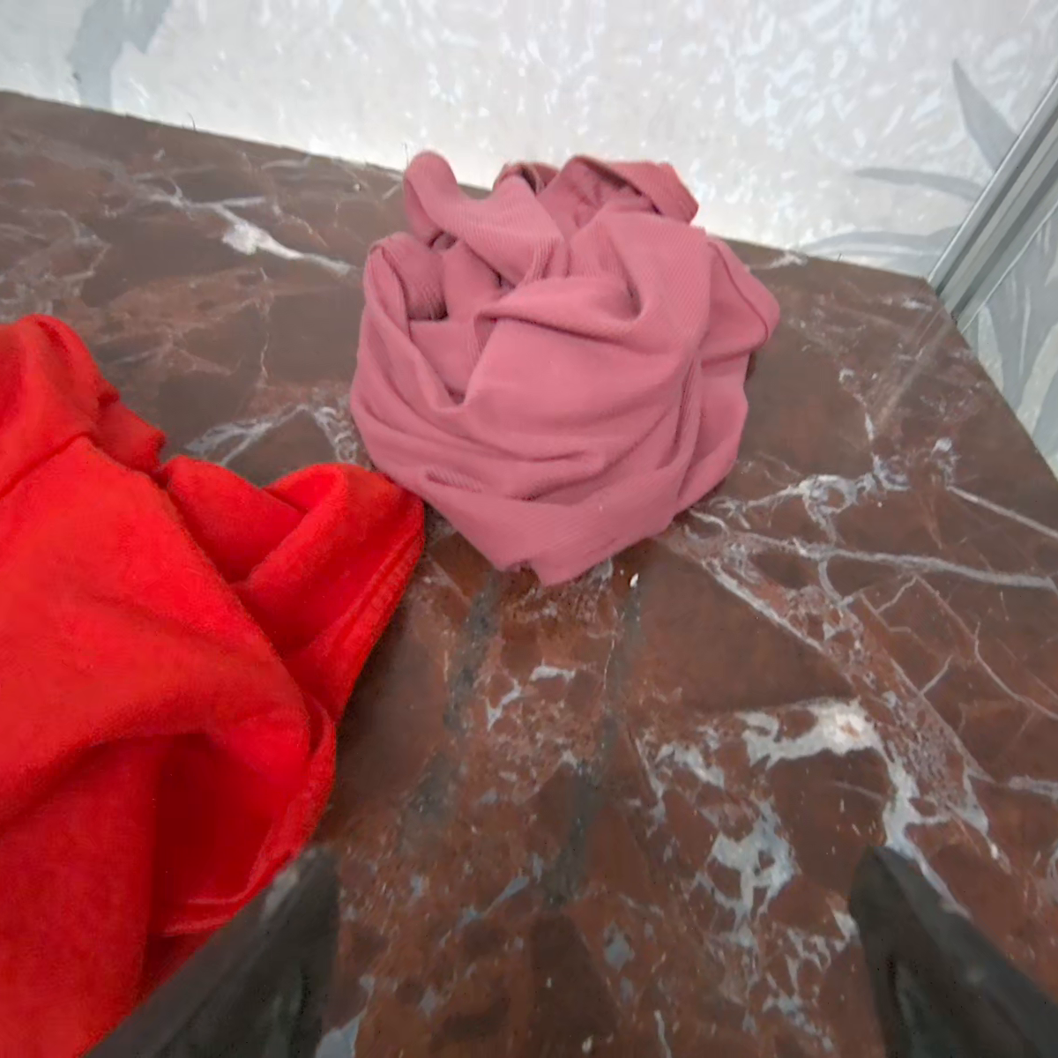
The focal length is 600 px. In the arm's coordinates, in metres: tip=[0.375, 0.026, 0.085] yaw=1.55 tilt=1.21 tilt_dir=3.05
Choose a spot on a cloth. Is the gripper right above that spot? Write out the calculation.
Cloth: at (567, 324)
Spot straight below the gripper: (528, 959)
Gap right in the image ≈ -0.004 m
Gap up in the image ≈ 0.164 m
Image right, in the arm's axes = (cos(yaw), sin(yaw)) = (cos(1.55), sin(1.55)) = (0.021, 1.000)
Image up, in the arm's axes = (-sin(yaw), cos(yaw)) = (-1.000, 0.021)
Move = gap right × image right + gap up × image up = -0.004 × (0.021, 1.000) + 0.164 × (-1.000, 0.021) = (-0.164, -0.001) m
New position = tip + move = (0.375, 0.026) + (-0.164, -0.001) = (0.211, 0.025) m
Distance to move = √((-0.164)² + (-0.001)²) = 0.164 m
Lined up (within 0.02 m)? 0.164 ≥ 0.02, so no
